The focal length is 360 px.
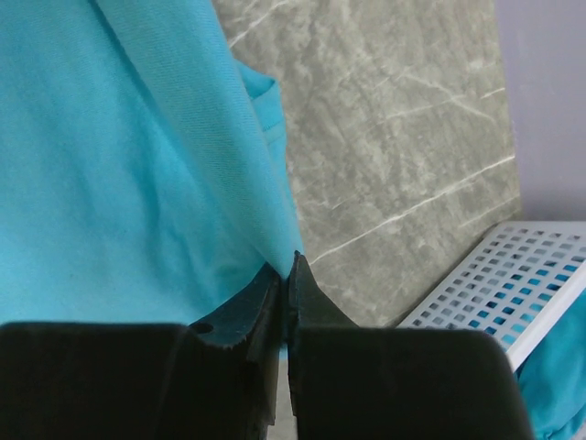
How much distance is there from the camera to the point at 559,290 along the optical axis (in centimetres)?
23.2

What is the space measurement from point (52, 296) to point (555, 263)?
0.314m

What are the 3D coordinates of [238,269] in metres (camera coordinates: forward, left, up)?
(0.177, 0.030, -0.025)

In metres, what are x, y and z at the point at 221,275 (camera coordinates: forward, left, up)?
(0.179, 0.039, -0.028)

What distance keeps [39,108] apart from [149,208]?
2.29 inches

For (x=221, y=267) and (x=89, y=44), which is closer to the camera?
(x=89, y=44)

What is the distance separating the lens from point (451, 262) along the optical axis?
0.334 m

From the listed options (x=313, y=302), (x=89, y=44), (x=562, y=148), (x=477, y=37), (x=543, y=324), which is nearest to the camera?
(x=313, y=302)

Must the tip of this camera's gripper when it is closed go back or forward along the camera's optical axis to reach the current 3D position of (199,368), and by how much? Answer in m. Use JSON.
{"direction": "back", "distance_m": 0.110}

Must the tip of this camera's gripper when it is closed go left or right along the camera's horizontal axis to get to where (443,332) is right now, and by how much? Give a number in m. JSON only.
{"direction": "right", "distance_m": 0.019}

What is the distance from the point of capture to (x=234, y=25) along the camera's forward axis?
0.594 ft

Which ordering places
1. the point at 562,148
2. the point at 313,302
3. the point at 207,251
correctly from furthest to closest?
the point at 562,148 → the point at 207,251 → the point at 313,302

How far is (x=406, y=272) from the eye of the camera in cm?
30.5

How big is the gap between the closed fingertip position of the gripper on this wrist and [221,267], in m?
0.045

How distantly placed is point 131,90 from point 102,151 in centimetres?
3.0

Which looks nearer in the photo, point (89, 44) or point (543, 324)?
point (89, 44)

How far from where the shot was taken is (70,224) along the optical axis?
0.157m

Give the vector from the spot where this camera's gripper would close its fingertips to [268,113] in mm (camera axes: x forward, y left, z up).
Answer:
(37, 11, 73)

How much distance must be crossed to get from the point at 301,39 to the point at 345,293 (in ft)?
0.584

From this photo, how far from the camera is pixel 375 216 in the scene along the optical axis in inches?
10.55

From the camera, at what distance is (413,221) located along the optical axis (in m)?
0.291

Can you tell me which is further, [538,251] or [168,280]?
[538,251]

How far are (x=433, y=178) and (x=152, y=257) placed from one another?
0.218 metres

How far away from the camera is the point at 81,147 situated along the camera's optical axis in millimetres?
152

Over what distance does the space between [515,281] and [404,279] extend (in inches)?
3.24

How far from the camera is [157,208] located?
0.172 metres

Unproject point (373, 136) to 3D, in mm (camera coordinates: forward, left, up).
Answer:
(245, -50, 56)
